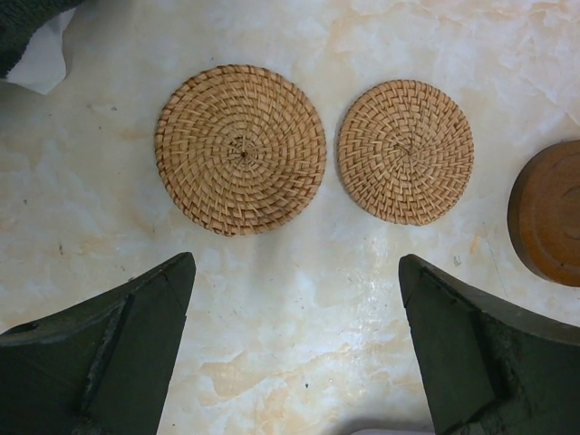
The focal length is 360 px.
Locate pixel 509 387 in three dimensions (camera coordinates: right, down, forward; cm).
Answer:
(4.4, 3.5, 7.2)

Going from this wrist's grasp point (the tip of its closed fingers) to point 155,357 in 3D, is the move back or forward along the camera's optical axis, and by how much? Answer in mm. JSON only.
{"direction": "back", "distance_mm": 39}

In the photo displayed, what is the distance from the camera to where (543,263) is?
25.4 cm

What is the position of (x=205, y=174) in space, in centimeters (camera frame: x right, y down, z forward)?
(-5.6, -2.7, 22.0)

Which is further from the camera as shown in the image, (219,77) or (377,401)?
(377,401)

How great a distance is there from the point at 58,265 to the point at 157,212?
0.07m

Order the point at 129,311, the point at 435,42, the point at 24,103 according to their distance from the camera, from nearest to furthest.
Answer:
the point at 129,311 < the point at 24,103 < the point at 435,42

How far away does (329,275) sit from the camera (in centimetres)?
24.1

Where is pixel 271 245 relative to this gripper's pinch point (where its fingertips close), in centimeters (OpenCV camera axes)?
(-1.6, -0.1, 8.5)

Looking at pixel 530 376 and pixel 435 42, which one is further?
pixel 435 42

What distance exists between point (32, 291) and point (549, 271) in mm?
348

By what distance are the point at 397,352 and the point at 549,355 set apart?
207 millimetres

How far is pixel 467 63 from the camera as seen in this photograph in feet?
0.81

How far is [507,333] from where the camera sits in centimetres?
7.2

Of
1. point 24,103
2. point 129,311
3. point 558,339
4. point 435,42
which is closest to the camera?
point 558,339

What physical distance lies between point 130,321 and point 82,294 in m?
0.15

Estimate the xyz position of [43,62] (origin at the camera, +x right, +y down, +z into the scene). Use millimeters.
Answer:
(-136, -84, 189)

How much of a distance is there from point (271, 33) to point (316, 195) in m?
0.11

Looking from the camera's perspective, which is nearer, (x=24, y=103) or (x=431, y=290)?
(x=431, y=290)

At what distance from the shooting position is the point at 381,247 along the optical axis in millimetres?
245

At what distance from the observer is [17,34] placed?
14.3 cm

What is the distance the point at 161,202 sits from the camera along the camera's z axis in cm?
22.2

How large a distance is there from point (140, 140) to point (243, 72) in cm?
7.7

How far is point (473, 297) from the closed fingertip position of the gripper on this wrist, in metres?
0.07

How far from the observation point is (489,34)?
0.817 ft

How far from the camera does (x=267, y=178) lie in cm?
22.6

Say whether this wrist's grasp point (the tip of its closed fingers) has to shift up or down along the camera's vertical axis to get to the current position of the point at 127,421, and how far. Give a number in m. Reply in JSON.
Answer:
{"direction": "down", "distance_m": 0.035}
